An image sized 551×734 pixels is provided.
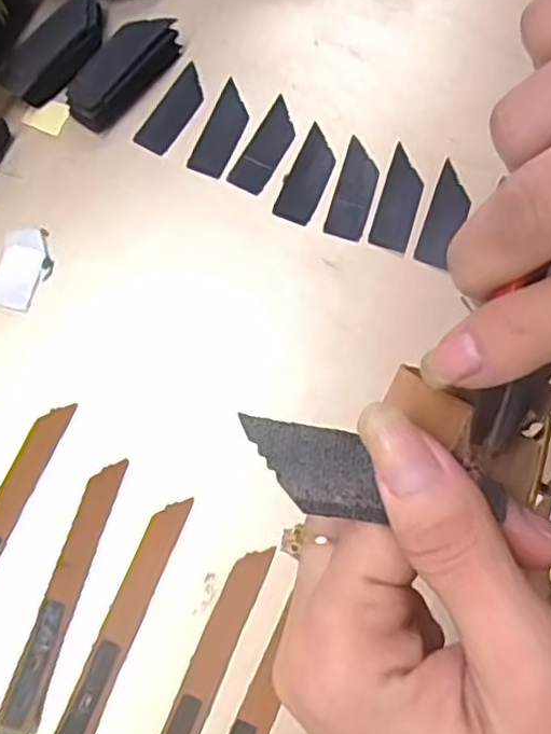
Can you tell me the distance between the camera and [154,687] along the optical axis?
35.9 centimetres

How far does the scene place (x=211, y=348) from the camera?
39.4 centimetres

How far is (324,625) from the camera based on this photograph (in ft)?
0.51

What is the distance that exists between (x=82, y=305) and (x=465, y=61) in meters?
0.28

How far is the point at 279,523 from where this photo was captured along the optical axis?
37.3cm

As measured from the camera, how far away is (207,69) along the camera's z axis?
1.436ft

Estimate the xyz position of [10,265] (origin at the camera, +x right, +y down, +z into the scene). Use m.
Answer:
(-0.150, -0.058, 0.405)

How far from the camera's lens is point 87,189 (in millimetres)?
425

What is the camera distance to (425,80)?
43.2 centimetres

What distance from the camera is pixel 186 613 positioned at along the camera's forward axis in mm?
365

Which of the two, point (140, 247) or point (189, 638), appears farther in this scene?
point (140, 247)

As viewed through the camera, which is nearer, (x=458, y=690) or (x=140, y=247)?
(x=458, y=690)

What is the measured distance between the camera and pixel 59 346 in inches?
15.74

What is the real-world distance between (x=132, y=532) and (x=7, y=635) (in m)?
0.07

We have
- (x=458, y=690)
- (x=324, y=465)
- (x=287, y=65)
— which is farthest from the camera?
(x=287, y=65)

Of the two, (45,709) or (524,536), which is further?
(45,709)

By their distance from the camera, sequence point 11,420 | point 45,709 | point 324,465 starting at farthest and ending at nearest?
point 11,420 → point 45,709 → point 324,465

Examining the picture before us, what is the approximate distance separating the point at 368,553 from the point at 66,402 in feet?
0.88

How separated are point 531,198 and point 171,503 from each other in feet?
0.93

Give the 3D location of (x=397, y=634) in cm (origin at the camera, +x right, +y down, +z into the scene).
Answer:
(2.6, 5.5, 15.5)

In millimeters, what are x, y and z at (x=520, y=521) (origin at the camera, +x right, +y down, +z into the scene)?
(55, 34, 161)

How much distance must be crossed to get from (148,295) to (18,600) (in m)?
0.17

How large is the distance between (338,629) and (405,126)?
1.127ft
